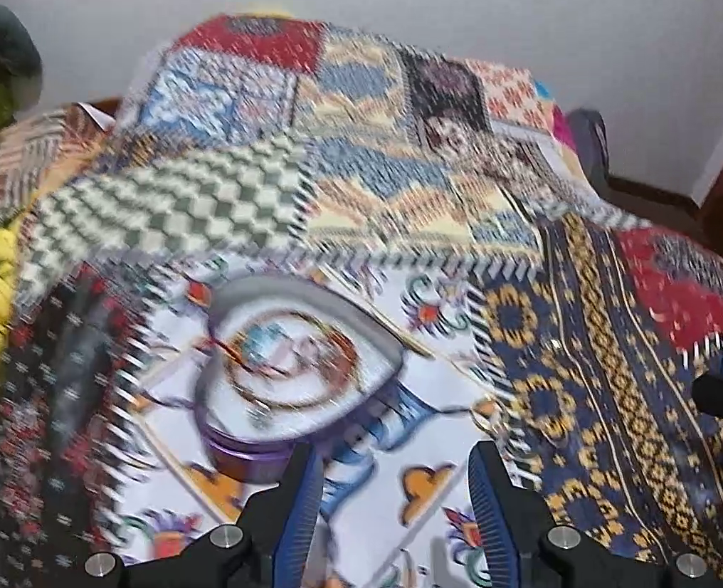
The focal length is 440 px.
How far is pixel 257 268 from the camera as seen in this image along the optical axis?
0.268m

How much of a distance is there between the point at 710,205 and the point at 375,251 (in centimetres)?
224.7

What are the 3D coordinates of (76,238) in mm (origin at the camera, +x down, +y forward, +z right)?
(-52, 303, -234)

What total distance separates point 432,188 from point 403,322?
122 mm

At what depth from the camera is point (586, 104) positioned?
150.1 cm

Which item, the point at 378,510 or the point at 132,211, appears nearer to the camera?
the point at 378,510

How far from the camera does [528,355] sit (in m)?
0.263

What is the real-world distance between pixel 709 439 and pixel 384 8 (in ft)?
4.854

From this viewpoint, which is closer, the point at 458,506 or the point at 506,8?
the point at 458,506

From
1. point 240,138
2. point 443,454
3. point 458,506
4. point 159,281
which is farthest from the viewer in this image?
point 240,138

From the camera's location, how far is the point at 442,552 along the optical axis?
15.9cm

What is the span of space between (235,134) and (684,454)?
58.6cm

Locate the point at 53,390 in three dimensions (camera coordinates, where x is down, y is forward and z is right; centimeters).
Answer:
(5.0, 20.6, -18.3)

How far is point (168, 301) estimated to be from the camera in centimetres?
23.5

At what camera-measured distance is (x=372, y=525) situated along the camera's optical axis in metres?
0.164

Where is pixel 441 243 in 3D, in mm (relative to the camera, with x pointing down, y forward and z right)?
(-34, 290, 53)

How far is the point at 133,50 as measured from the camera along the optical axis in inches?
47.28

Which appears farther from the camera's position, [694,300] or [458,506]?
[694,300]

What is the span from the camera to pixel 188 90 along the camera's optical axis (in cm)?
52.3

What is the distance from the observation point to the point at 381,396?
20.0 cm

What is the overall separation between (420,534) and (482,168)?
53.2 cm

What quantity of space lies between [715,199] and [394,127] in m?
1.977

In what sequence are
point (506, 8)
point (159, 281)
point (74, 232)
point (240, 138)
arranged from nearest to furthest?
point (159, 281), point (74, 232), point (240, 138), point (506, 8)
